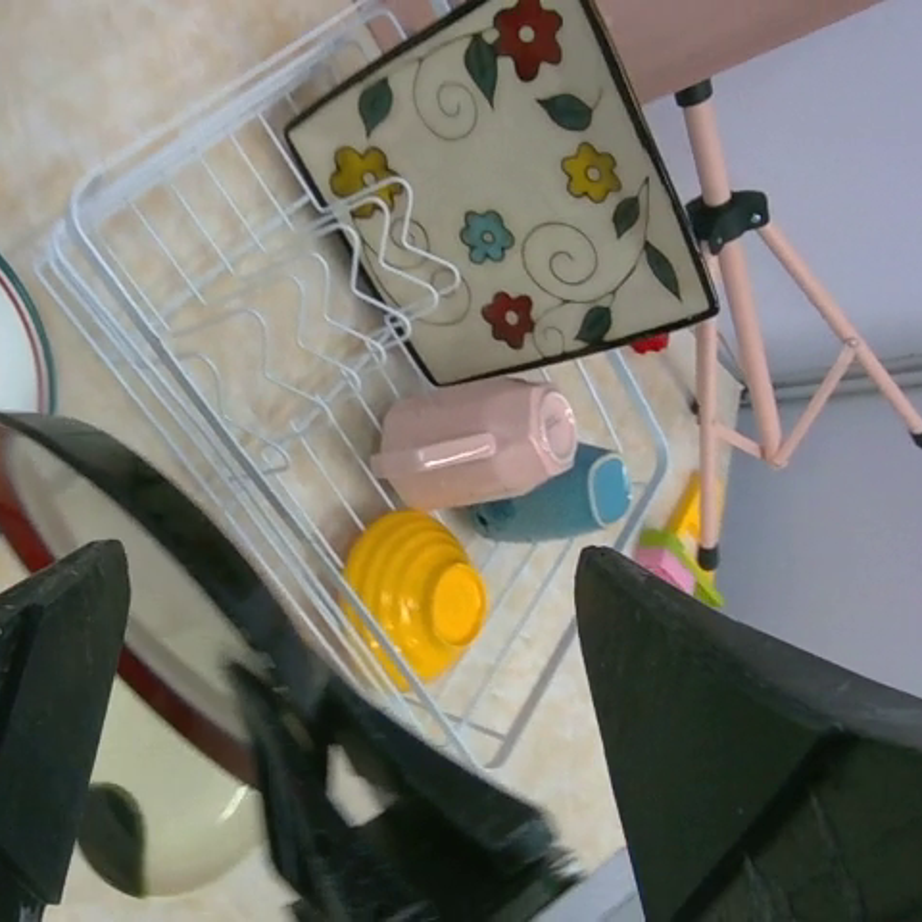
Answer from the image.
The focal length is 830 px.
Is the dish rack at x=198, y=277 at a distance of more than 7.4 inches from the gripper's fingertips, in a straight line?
Yes.
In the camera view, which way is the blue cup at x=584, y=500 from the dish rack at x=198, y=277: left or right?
right
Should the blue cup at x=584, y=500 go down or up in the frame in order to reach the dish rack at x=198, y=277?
up
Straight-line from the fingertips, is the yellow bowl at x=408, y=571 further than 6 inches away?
Yes.
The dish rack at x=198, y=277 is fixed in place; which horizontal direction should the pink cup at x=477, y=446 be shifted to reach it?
left
